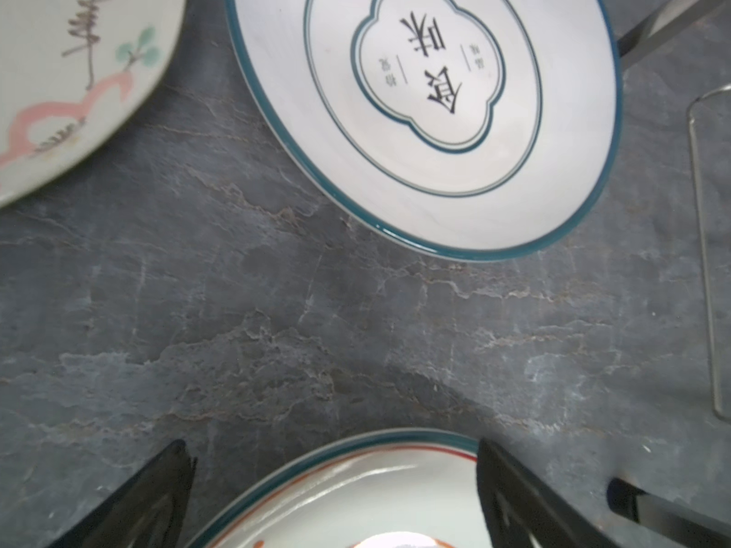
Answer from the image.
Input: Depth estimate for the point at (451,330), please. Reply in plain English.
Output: From the lens, the point at (451,330) is about 15.0cm away.
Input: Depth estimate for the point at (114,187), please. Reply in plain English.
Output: From the lens, the point at (114,187) is about 10.6cm away.
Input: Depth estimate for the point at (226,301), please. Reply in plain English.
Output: From the lens, the point at (226,301) is about 11.5cm away.
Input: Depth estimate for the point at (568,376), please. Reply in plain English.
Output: From the lens, the point at (568,376) is about 17.1cm away.
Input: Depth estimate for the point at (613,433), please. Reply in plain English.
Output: From the lens, the point at (613,433) is about 17.8cm away.
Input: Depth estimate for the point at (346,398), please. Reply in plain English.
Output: From the lens, the point at (346,398) is about 12.8cm away.
